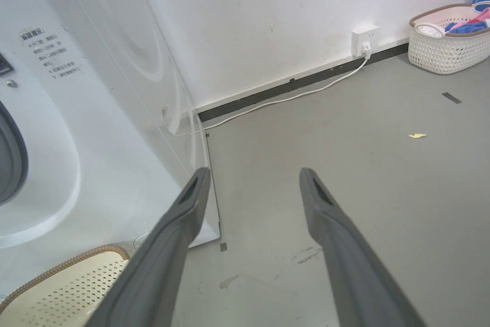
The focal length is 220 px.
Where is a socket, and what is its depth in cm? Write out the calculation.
Location: (365, 34)
Opposite edges: (351, 40), (378, 40)
Apparent span = 378 - 351 = 27 px
Physical span ≈ 10.5 cm
Depth = focal length · physical span / apparent span = 220 · 10.5 / 27 = 85.6 cm
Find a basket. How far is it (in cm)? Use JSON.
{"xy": [444, 52], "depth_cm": 75.0}
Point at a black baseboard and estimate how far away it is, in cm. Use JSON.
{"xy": [343, 68], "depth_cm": 92.9}
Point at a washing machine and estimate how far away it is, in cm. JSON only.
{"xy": [83, 146], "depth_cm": 30.3}
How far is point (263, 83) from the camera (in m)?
0.93
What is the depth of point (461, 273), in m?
0.43
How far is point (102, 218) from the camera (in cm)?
40.6
